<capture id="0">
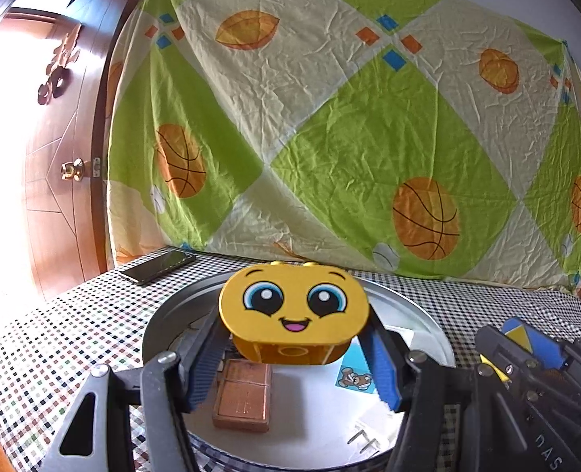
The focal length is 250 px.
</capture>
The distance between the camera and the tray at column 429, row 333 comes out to 203 mm.
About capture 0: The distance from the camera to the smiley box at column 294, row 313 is 93 mm.
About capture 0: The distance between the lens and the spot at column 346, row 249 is 486 mm.
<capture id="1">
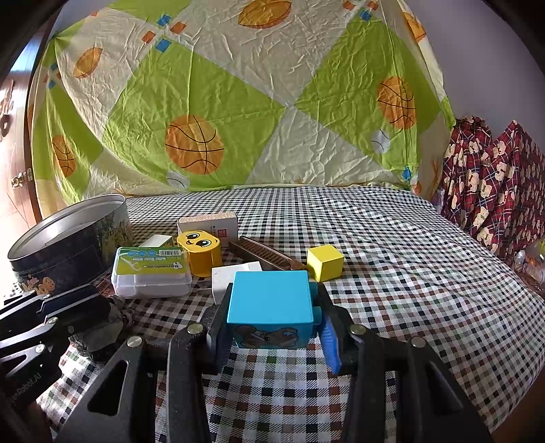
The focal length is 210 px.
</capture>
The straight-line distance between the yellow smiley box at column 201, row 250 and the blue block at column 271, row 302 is 131 mm.
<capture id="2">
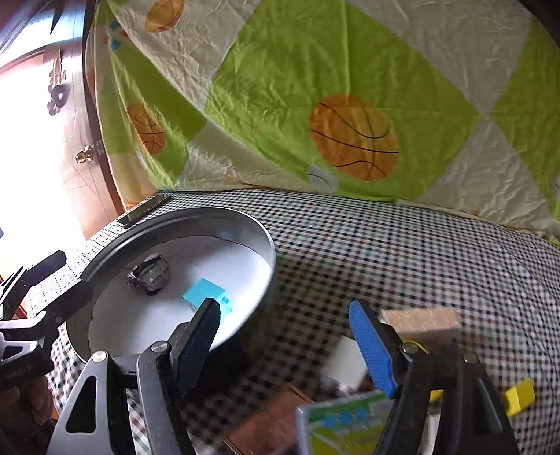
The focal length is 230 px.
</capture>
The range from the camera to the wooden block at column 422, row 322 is 148 mm.
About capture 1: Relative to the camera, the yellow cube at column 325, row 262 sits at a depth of 195 mm.
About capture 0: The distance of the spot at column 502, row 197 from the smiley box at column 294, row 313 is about 529 mm.
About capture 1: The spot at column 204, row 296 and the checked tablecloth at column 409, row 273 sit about 220 mm from each other.
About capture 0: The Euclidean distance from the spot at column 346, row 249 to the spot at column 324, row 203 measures 104 mm.
